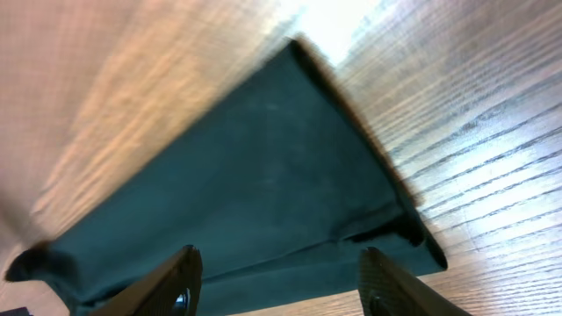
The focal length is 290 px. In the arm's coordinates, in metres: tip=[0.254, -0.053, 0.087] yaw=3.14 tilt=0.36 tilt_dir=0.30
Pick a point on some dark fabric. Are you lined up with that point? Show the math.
Dark fabric: pixel (268, 189)
Spot straight below the gripper: (328, 148)
Error right in the image ≈ -0.039 m
Error up in the image ≈ -0.041 m
Image right, in the arm's axes = (cos(yaw), sin(yaw)) = (cos(3.14), sin(3.14)) = (-1.000, 0.002)
Image up, in the arm's axes = (-sin(yaw), cos(yaw)) = (-0.002, -1.000)
Move = error right × image right + error up × image up = -0.039 × (-1.000, 0.002) + (-0.041) × (-0.002, -1.000) = (0.039, 0.041) m
Target = tip + move = (0.254, -0.053) + (0.039, 0.041) = (0.293, -0.012) m
Length of the move = √(0.039² + 0.041²) = 0.057 m
Lined up (within 0.02 m)? 0.057 ≥ 0.02, so no
